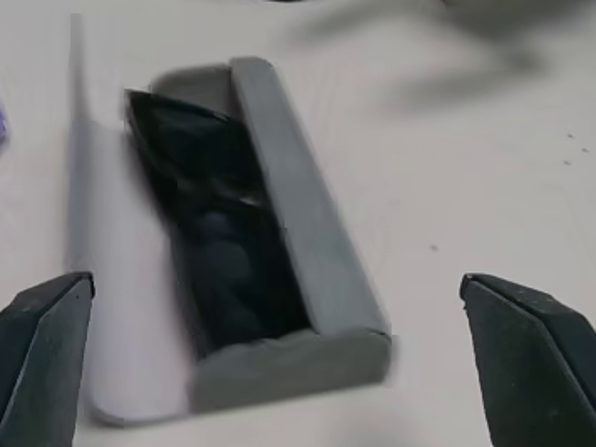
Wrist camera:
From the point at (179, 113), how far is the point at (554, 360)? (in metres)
Somewhere around 0.190m.
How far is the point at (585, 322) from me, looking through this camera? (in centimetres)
It's roughly 10.2cm from the lens.
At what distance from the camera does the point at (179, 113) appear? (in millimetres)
Somewhere near 254mm.
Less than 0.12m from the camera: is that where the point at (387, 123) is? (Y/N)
N
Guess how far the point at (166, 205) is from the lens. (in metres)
0.228m or so.
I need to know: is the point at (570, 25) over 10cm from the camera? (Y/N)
Y
